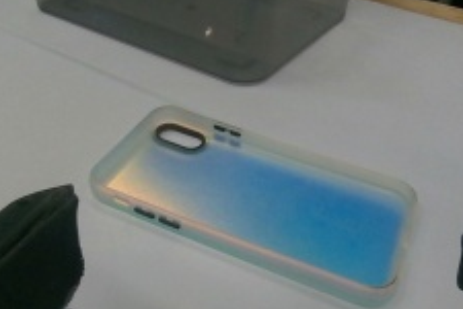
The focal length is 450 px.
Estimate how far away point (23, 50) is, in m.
0.33
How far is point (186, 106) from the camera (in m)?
0.28
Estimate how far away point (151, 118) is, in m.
0.27
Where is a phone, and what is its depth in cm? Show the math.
Pixel: (293, 211)
Edges: (109, 152), (402, 250)
Span in pixels = √((402 - 109)² + (250 - 152)²) = 309 px
Physical span ≈ 15.3 cm
Depth = focal length · physical span / span in pixels = 450 · 15.3 / 309 = 22.3 cm
